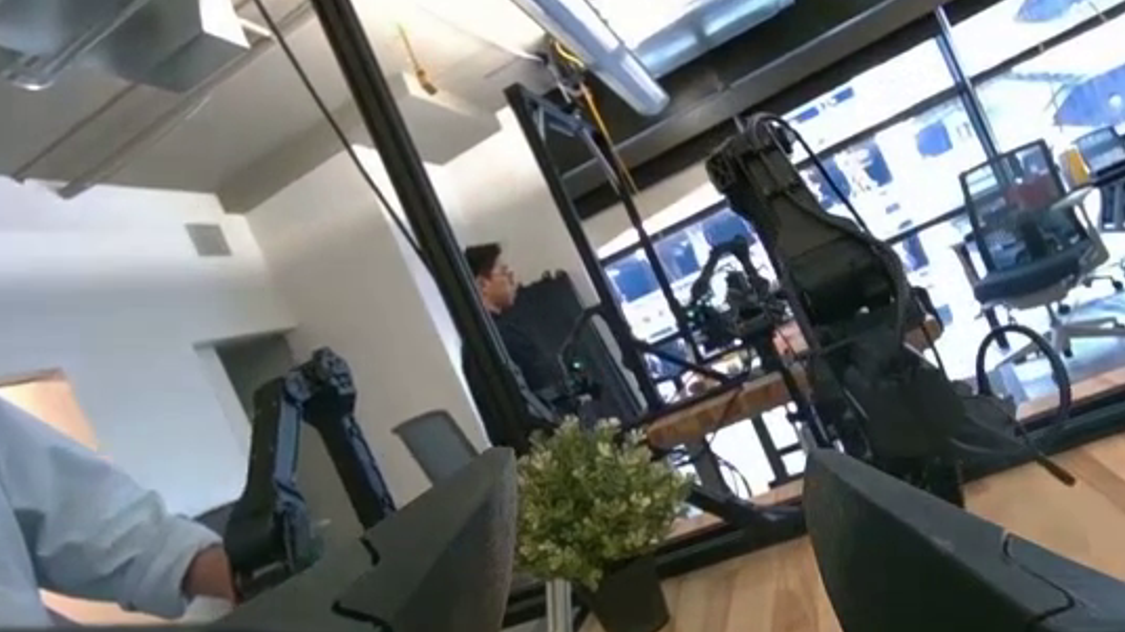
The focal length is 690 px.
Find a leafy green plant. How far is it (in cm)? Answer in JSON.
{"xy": [601, 492], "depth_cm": 62.8}
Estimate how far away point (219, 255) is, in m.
4.049
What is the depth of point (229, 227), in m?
4.189
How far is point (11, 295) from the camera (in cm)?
302.3
